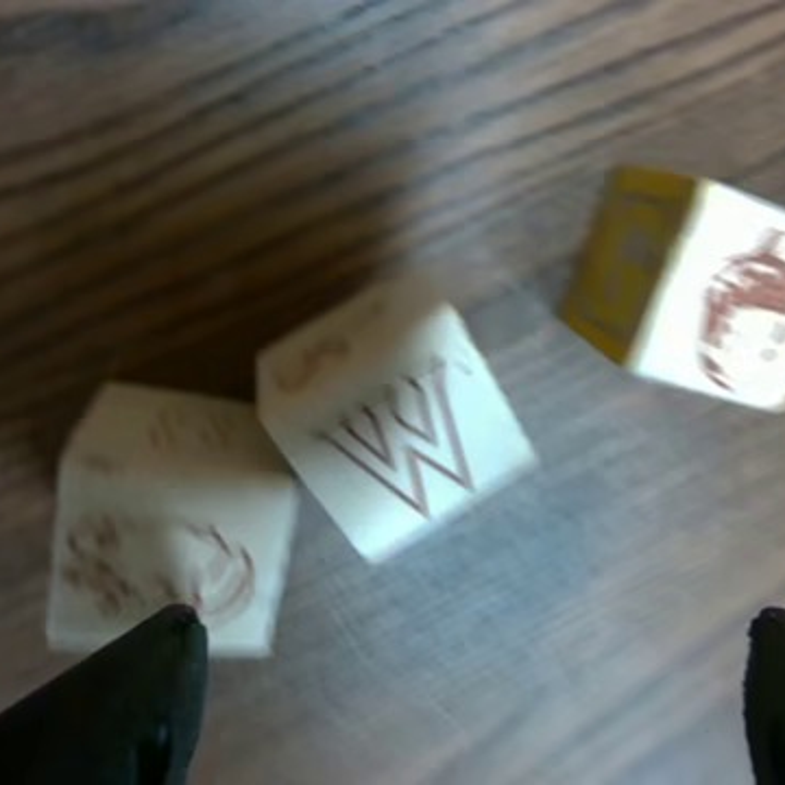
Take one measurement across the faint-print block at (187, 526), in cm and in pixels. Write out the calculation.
True size ≈ 3.1 cm
Opposite edges: (55, 514), (293, 536)
Apparent size = sqrt((293 - 55)^2 + (536 - 514)^2) = 239 px
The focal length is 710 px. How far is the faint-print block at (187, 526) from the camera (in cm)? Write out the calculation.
Distance from the camera = focal length * true size / apparent size = 710 * 3.1 / 239 = 9.2 cm
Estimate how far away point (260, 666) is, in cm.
14.3
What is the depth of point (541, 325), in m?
0.131
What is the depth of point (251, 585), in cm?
10.1
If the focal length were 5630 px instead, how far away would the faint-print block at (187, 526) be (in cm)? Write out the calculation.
Distance from the camera = focal length * true size / apparent size = 5630 * 3.1 / 239 = 73.0 cm
